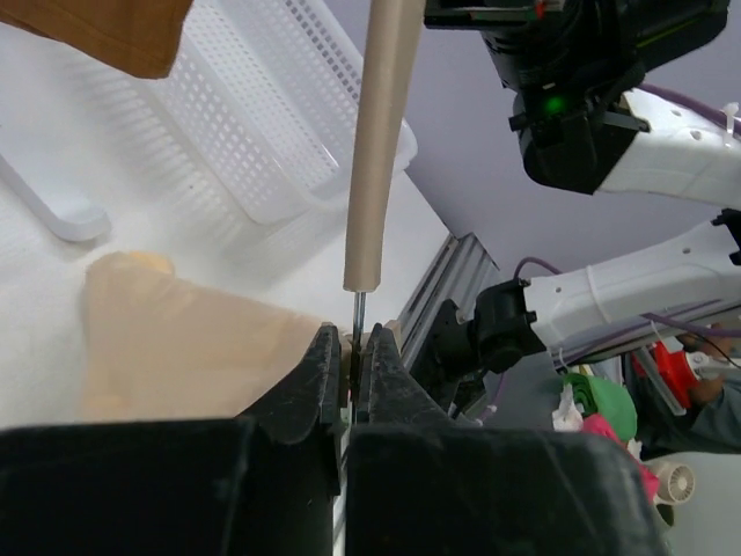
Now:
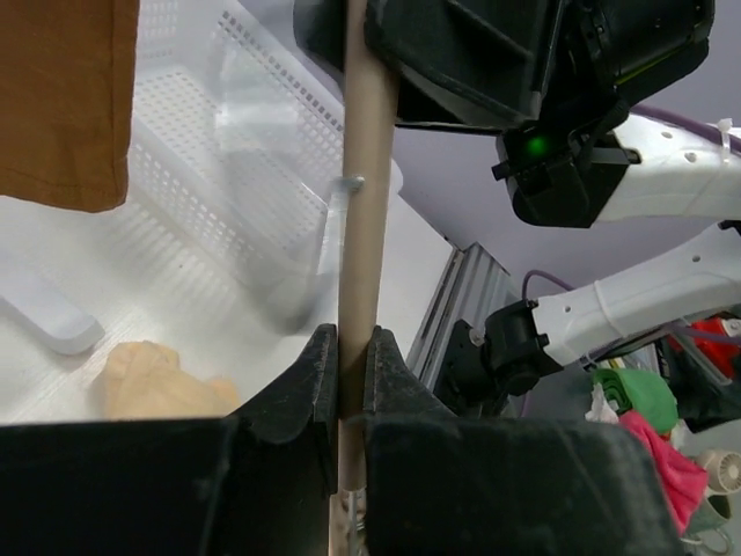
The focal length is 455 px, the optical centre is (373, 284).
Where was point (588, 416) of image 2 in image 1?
[555, 414]
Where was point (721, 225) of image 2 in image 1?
[714, 221]
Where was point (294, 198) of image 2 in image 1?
[307, 150]
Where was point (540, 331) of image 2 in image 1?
[529, 309]
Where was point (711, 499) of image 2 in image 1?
[659, 507]
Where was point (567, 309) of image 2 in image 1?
[558, 290]
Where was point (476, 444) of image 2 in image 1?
on the gripper
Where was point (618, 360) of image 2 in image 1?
[587, 368]
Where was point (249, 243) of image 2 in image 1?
[266, 170]
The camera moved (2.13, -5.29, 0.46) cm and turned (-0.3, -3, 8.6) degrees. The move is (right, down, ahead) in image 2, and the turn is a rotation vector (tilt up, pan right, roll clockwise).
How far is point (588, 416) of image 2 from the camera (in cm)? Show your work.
In image 1: (555, 414)
Lens distortion: small
Without the rotation = (555, 414) rotated by (0.3, 3, -8.6) degrees = (601, 383)
Disparity in y = 383 - 416 = -33 px
Pixels from centre = 383 - 284 = 99 px
Depth = (focal length × move down - pixels from centre × move ahead) / disparity = (455 × (-5.29) - 99 × 0.46) / (-33) = (-2406.95 - 45.54) / (-33) = -2452.49 / (-33) = 74.3 cm
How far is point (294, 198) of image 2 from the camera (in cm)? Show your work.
In image 1: (307, 150)
Lens distortion: small
Without the rotation = (307, 150) rotated by (0.3, 3, -8.6) degrees = (312, 158)
Disparity in y = 158 - 198 = -40 px
Pixels from centre = 158 - 284 = -126 px
Depth = (focal length × move down - pixels from centre × move ahead) / disparity = (455 × (-5.29) - (-126) × 0.46) / (-40) = (-2406.95 - (-57.96)) / (-40) = -2348.99 / (-40) = 58.7 cm
